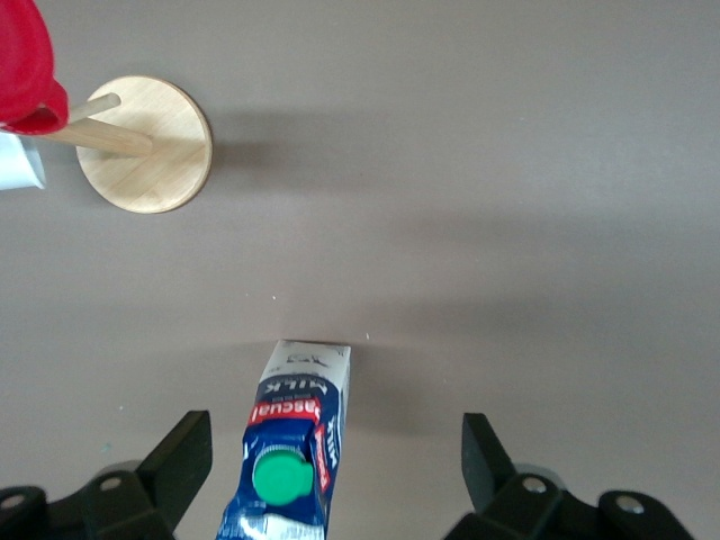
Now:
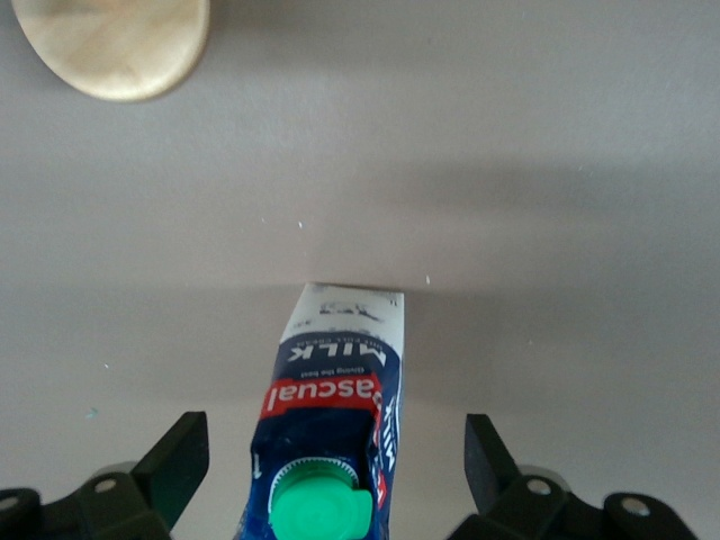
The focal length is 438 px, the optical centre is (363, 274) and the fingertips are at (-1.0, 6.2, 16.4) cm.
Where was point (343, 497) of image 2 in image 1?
[296, 468]
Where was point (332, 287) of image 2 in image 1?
[297, 342]
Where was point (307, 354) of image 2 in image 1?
[277, 388]
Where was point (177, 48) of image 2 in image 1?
[189, 179]
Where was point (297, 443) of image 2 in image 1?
[270, 438]
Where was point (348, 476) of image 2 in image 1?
[299, 456]
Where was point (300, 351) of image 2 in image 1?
[272, 386]
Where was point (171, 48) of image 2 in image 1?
[185, 179]
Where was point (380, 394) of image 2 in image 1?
[320, 410]
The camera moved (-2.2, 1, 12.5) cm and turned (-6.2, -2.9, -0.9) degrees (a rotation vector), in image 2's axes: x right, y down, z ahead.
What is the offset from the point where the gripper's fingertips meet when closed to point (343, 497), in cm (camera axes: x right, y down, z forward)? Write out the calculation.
Match in image 1: (296, 468)
Lens distortion: small
With the camera's turn undone = (296, 468) rotated by (6.2, 2.9, 0.9) degrees = (318, 412)
Shift in y = 412 − 497 = -85 px
Pixels from centre = 412 − 274 = 138 px
Depth = (focal length × move down − pixels from centre × move ahead) / shift = (438 × 1 − 138 × 12.5) / (-85) = (438 − 1725) / (-85) = -1287 / (-85) = 15.1 cm
Right of the camera = (x − centre x) × depth / focal length = (343 − 363) × 15.1 / 438 = -0.7 cm
Down from the camera = (y − centre y) × depth / focal length = (497 − 274) × 15.1 / 438 = 7.7 cm
Offset = (right, down, depth) − fingertips = (-0.7, 7.7, 15.1) − (-1.0, 6.2, 16.4) = (0.3, 1.5, -1.3) cm
Is that point where the fingertips would close? maybe
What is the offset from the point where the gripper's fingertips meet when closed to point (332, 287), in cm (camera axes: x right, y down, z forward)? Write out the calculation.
Match in image 1: (297, 342)
Lens distortion: small
With the camera's turn undone = (297, 342) rotated by (6.2, 2.9, 0.9) degrees = (319, 293)
Shift in x = 319 − 332 = -13 px
Pixels from centre = 319 − 363 = -44 px
Depth = (focal length × move right − pixels from centre × move ahead) / shift = (438 × (-2.2) − (-44) × 12.5) / (-13) = (-963.6 − (-550)) / (-13) = -413.6 / (-13) = 31.8 cm
Right of the camera = (x − centre x) × depth / focal length = (332 − 363) × 31.8 / 438 = -2.3 cm
Down from the camera = (y − centre y) × depth / focal length = (287 − 274) × 31.8 / 438 = 0.9 cm
Offset = (right, down, depth) − fingertips = (-2.3, 0.9, 31.8) − (-1.0, 6.2, 16.4) = (-1.3, -5.3, 15.4) cm
Is that point where the fingertips would close? no
